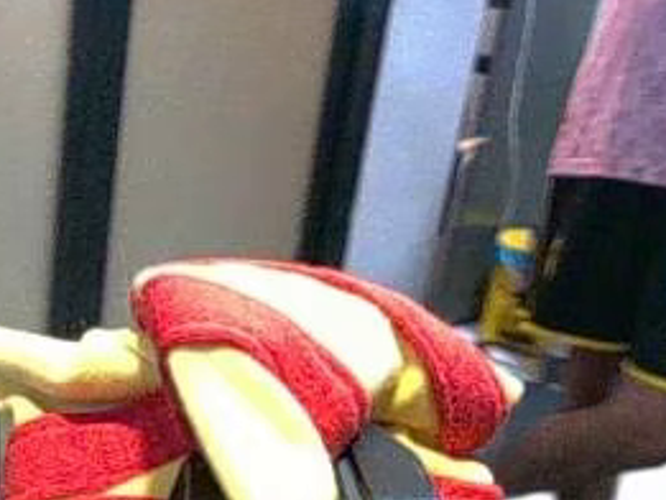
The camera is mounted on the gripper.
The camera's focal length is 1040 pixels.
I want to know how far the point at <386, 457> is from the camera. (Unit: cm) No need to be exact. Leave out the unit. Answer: 10
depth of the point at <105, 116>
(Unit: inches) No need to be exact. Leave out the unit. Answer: 37
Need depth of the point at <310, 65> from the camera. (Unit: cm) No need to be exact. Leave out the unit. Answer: 111
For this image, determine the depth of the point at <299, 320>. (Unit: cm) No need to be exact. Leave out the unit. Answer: 10
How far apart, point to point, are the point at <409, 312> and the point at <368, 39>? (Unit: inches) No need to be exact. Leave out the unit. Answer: 41
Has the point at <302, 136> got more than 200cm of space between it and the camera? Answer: Nope
